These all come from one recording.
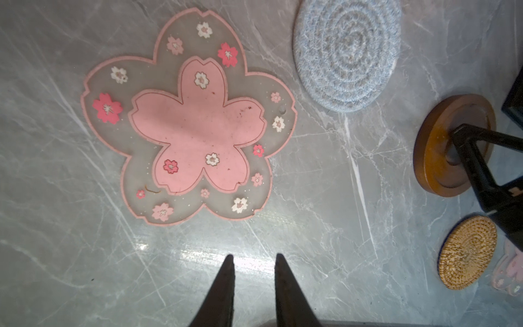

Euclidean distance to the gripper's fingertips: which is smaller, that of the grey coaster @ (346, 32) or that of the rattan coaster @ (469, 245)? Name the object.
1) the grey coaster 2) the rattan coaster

1

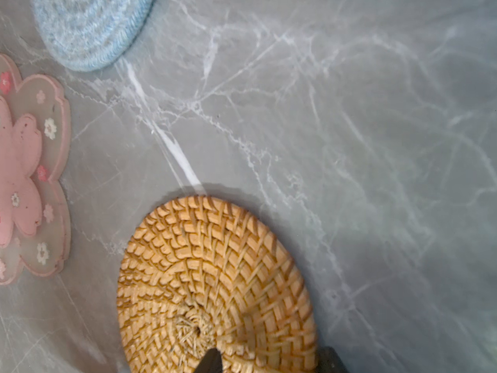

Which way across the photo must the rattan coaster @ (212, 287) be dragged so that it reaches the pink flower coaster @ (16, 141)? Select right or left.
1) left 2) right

1

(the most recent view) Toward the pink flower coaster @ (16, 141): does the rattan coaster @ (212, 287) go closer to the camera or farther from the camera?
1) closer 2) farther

2

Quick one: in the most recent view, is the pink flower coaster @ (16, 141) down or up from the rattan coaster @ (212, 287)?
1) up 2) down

1

